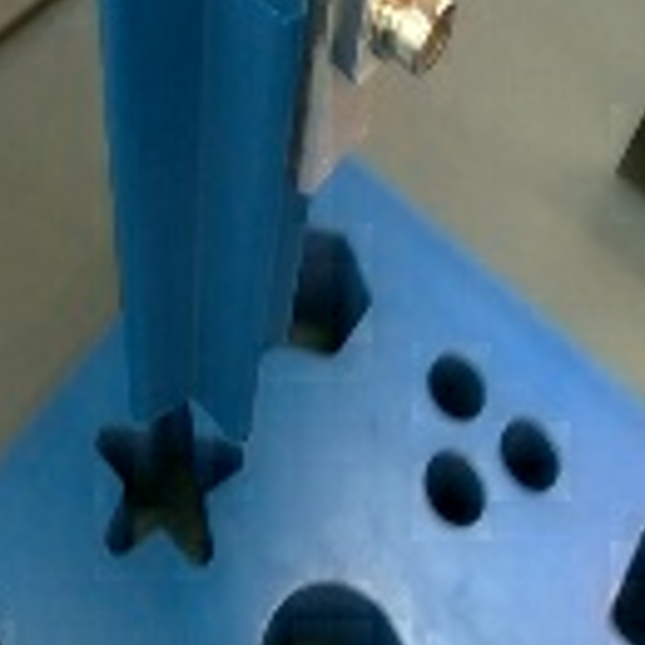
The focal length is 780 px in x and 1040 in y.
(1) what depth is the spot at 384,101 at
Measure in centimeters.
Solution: About 37.2 centimeters.
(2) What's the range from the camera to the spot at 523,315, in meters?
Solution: About 0.275 meters.
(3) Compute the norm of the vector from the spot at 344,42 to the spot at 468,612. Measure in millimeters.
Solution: About 155 millimeters.
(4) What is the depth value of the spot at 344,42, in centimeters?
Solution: About 11.4 centimeters.
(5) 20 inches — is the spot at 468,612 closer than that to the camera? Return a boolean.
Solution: True
